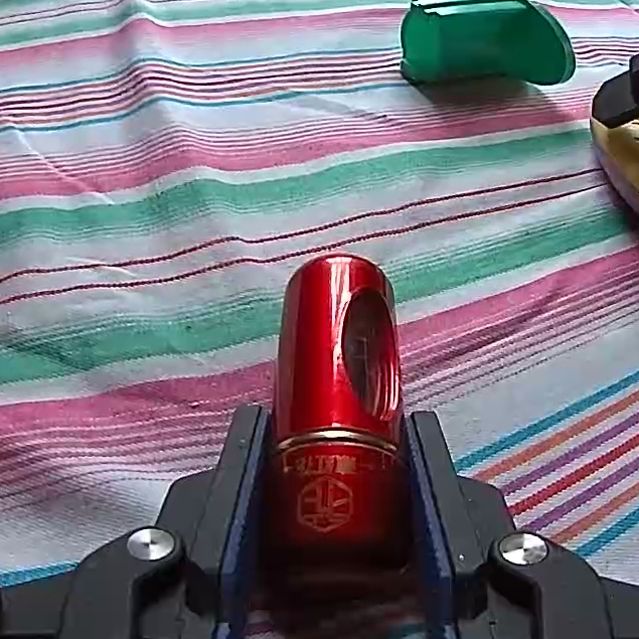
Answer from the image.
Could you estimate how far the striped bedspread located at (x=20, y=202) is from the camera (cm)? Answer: roughly 16.1 cm
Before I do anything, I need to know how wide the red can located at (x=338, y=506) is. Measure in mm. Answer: roughly 23 mm
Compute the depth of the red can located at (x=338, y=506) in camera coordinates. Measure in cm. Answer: roughly 9.5 cm
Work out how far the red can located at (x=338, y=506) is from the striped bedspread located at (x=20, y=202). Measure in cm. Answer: roughly 12.6 cm
